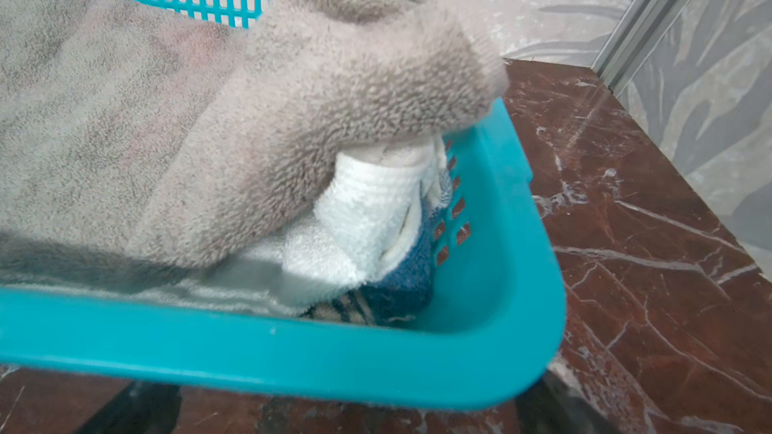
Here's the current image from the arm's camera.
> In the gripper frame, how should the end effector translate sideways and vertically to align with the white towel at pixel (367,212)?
It's 0.8 centimeters to the right and 3.7 centimeters up in the gripper's frame.
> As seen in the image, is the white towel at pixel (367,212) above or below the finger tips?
In the image, the white towel at pixel (367,212) is above the finger tips.
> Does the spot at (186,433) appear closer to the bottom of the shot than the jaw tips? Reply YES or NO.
YES.
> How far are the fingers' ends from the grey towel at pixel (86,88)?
Something like 20.3 centimeters.
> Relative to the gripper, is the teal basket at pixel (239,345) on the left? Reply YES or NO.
YES
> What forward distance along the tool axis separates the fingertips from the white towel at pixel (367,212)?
2.0 centimeters from the fingertips.
